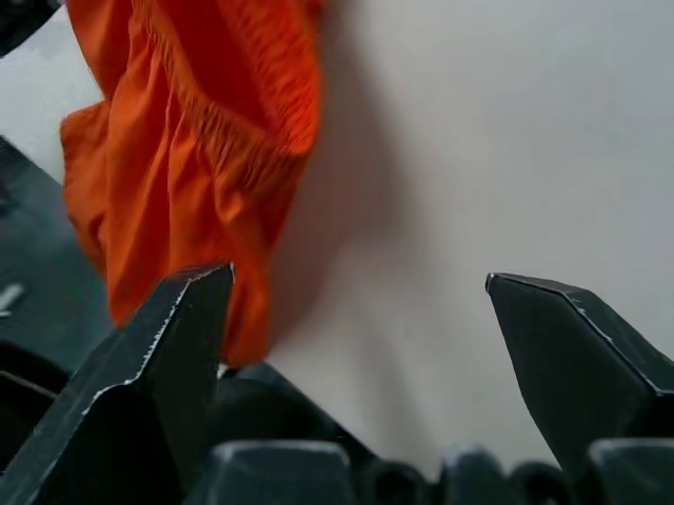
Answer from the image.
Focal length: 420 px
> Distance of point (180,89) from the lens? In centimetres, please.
Approx. 15.7cm
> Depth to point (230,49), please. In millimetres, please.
Approx. 197mm
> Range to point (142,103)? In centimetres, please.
Approx. 22.7cm
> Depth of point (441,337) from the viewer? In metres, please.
Approx. 0.152m
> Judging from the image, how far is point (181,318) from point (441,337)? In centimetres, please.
Approx. 10.9cm
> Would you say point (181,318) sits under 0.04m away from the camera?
No
